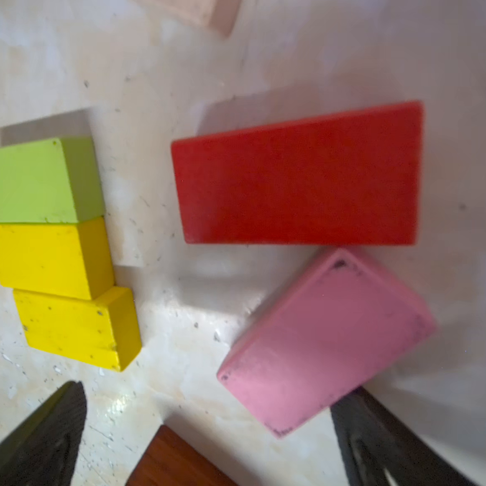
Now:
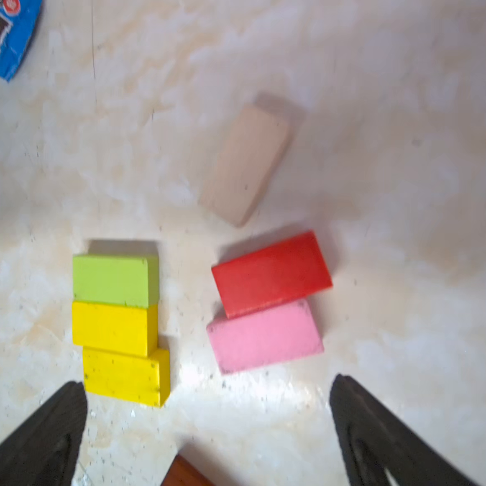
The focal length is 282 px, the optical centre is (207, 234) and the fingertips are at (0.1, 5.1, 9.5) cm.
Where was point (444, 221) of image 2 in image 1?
out of view
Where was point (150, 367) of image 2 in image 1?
[97, 316]
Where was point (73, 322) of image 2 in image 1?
out of view
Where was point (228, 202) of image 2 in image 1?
out of view
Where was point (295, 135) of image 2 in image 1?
out of view
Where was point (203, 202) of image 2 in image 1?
out of view
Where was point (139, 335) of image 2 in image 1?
[74, 268]
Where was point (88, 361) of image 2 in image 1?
[22, 308]
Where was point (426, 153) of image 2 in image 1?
out of view
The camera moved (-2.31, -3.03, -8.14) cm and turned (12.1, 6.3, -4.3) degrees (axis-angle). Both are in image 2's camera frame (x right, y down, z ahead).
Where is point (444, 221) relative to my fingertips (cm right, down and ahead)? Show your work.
Match in image 1: out of view, so can't triangulate
Estimated depth ≈ 14.3 cm
Right of the camera = (x - centre x) × depth / focal length = (444 - 207) × 14.3 / 282 = 12.0 cm
Down from the camera = (y - centre y) × depth / focal length = (221 - 234) × 14.3 / 282 = -0.7 cm
From the fingertips = (right, down, depth) - fingertips = (12.0, -0.7, 14.3) - (0.1, 5.1, 9.5) = (11.9, -5.8, 4.8) cm
Between the fingers? no
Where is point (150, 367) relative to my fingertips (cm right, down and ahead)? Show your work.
Match in image 1: (97, 316)
Lens distortion: small
Without the rotation = (97, 316) rotated by (-12.1, -6.3, 4.3) degrees = (38, 381)
Parallax in x = 38 - 150 = -112 px
Pixels from centre = 38 - 207 = -169 px
Depth = (focal length × move right - pixels from centre × move ahead) / parallax = (282 × (-2.31) - (-169) × (-8.14)) / (-112) = (-651.42 - 1375.66) / (-112) = -2027.08 / (-112) = 18.1 cm
Right of the camera ≈ -3.7 cm
Down from the camera ≈ 8.0 cm
From the fingertips = (right, down, depth) - fingertips = (-3.7, 8.0, 18.1) - (0.1, 5.1, 9.5) = (-3.8, 2.9, 8.6) cm
Between the fingers? no
